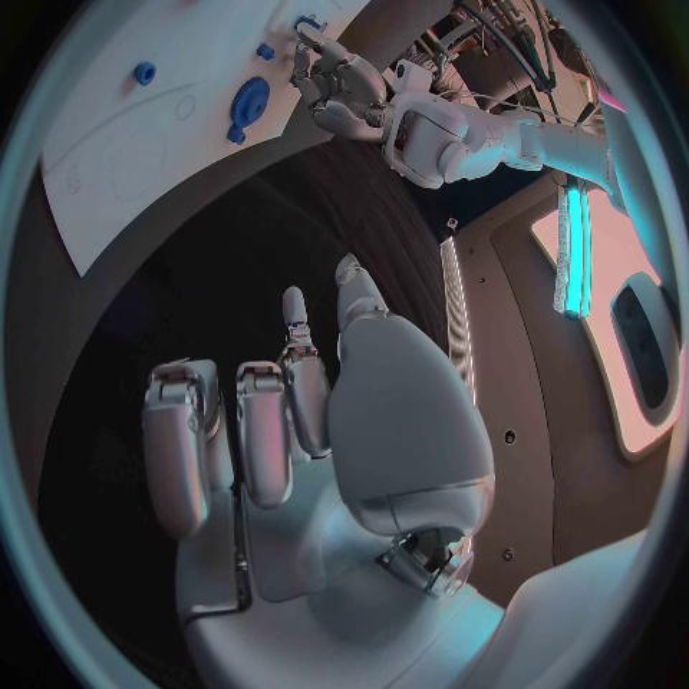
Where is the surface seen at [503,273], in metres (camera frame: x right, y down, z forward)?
(1.694, -0.589, 1.532)

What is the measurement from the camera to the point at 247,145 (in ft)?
0.781

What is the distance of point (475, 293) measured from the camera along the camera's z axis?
5.711ft

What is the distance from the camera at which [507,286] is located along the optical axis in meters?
1.431

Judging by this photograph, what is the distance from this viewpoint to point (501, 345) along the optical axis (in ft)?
4.127

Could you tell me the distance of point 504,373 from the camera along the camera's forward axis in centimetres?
113.9

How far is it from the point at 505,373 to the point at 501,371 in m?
0.045

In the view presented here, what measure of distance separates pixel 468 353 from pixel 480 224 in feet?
6.140

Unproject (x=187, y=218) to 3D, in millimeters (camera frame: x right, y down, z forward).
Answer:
(-253, -167, 237)

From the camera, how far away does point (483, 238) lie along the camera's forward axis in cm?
200.7

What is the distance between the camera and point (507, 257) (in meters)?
1.553

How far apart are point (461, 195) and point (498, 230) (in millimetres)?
760

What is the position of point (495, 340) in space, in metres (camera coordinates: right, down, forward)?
(1.320, -0.023, 1.322)

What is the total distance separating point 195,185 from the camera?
20.5 centimetres

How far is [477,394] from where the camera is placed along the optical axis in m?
1.253
